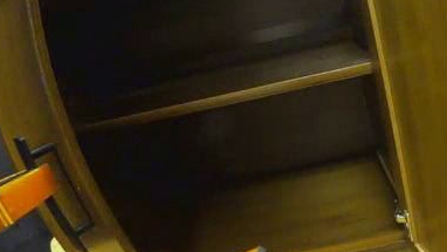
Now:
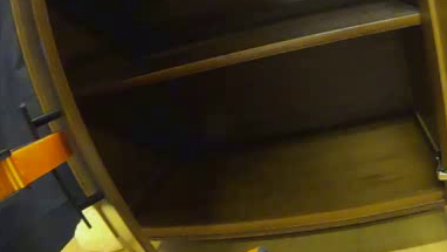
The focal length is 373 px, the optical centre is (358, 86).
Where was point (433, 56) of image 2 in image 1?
[384, 102]
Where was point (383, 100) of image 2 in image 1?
[347, 138]
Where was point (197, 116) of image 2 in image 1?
[164, 154]
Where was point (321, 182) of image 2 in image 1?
[285, 222]
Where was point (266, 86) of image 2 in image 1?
[230, 125]
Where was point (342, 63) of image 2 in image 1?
[305, 103]
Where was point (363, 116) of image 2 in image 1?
[328, 155]
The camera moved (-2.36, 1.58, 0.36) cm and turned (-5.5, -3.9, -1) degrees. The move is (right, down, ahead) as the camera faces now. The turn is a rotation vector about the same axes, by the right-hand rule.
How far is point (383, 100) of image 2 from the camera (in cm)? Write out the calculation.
Same point in image 1: (347, 138)
Lens distortion: too large to triangulate
Estimated depth ~ 77.8 cm
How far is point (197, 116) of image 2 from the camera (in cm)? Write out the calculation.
Same point in image 1: (164, 154)
Lens distortion: too large to triangulate
Estimated depth ~ 78.4 cm
